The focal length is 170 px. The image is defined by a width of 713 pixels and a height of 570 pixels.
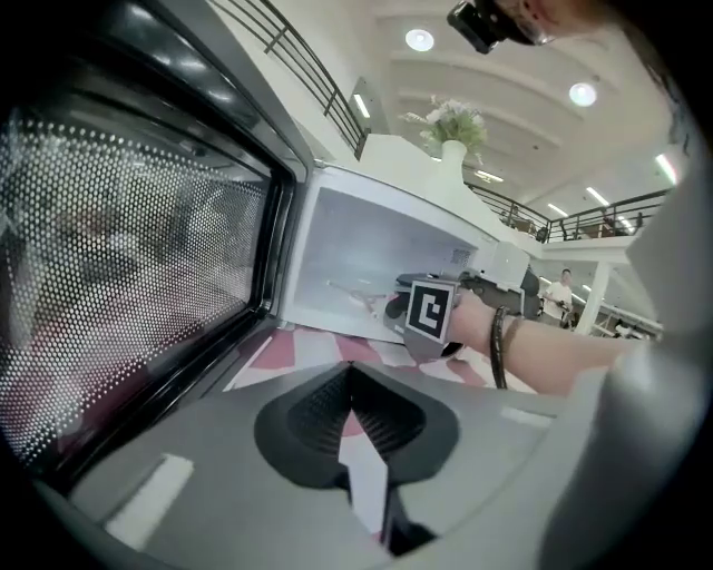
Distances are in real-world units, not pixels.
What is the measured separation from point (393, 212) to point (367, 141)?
397.4 cm

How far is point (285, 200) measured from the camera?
154 mm

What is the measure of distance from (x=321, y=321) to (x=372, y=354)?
100 millimetres

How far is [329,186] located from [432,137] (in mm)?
335

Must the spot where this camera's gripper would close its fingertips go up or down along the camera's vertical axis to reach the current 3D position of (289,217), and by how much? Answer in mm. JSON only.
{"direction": "up", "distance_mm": 124}

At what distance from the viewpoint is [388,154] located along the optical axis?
279.7 centimetres

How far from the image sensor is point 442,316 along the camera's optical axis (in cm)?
13.3

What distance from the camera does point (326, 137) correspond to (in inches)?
85.93

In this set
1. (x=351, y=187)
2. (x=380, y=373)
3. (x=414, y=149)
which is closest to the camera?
(x=380, y=373)

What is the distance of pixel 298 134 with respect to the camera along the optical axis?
0.362 ft

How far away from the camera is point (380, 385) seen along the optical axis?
77 millimetres

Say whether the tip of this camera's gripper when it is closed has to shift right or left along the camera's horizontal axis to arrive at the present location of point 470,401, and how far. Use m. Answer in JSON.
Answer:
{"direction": "right", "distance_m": 0.041}

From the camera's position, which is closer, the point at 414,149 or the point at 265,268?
the point at 265,268

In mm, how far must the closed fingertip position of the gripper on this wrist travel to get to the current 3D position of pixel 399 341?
204

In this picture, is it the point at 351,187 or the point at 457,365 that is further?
the point at 457,365

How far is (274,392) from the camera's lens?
6.5 centimetres

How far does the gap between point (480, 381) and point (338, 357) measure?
0.936 ft

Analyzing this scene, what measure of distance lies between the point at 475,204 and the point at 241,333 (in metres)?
3.451

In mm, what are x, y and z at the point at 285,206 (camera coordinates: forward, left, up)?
(157, 70, 79)

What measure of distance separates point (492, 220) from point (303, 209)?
350.6 centimetres

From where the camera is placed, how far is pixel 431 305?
14.4cm

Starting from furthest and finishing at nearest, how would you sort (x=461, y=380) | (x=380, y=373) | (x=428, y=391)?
(x=461, y=380)
(x=380, y=373)
(x=428, y=391)

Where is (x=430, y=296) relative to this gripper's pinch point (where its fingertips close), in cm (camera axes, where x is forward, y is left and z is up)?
(3.6, -6.2, 4.1)

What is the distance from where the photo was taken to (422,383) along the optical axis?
7.3 centimetres

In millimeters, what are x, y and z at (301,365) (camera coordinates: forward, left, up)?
(199, 68, -106)

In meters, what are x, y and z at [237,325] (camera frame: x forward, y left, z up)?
(0.145, 0.115, -0.042)

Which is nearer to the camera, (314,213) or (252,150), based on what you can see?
(252,150)
